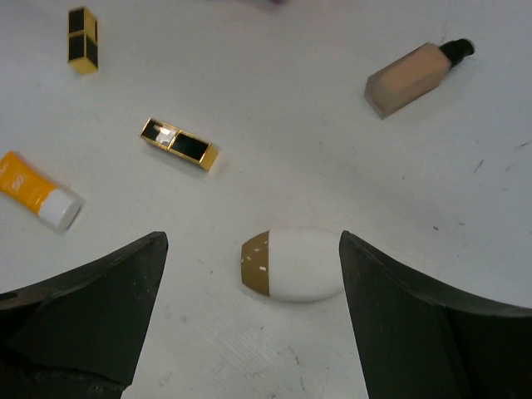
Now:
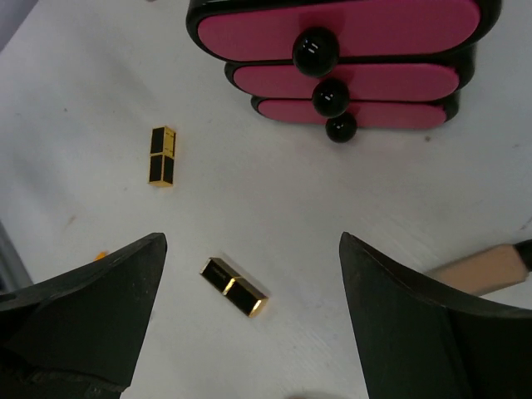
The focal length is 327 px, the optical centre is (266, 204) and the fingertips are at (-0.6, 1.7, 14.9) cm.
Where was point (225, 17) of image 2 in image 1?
out of view
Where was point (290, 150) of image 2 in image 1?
[226, 18]
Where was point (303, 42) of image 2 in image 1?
out of view
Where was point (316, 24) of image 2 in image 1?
out of view
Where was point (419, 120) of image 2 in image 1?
out of view
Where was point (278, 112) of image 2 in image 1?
out of view
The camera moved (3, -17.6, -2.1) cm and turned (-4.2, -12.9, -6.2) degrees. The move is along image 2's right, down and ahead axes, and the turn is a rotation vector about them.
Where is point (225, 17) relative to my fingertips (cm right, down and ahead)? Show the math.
In image 1: out of view, so can't triangulate
Depth by eye ≈ 21.5 cm
Right of the camera = (x - centre x) × depth / focal length = (225 - 266) × 21.5 / 327 = -2.7 cm
Down from the camera = (y - centre y) × depth / focal length = (17 - 204) × 21.5 / 327 = -12.3 cm
From the fingertips = (right, down, depth) - fingertips = (-2.7, -12.3, 21.5) - (-0.6, 1.7, 14.9) = (-2.1, -14.0, 6.6) cm
Is that point where the fingertips would close? no
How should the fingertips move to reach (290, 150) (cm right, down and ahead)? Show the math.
In image 1: (226, 18)
Lens distortion: small
Corrected for the turn = (226, 18) rotated by (4.2, 12.9, 6.2) degrees = (322, -16)
Shift in y = -16 - 150 = -166 px
Pixels from centre = -16 - 204 = -220 px
Depth = (focal length × move down - pixels from centre × move ahead) / shift = (327 × (-17.6) - (-220) × (-2.1)) / (-166) = (-5755.2 - 462) / (-166) = -6217.2 / (-166) = 37.5 cm
Right of the camera = (x - centre x) × depth / focal length = (290 - 266) × 37.5 / 327 = 2.8 cm
Down from the camera = (y - centre y) × depth / focal length = (150 - 204) × 37.5 / 327 = -6.2 cm
From the fingertips = (right, down, depth) - fingertips = (2.8, -6.2, 37.5) - (-0.6, 1.7, 14.9) = (3.4, -7.9, 22.6) cm
Is that point where the fingertips would close? no
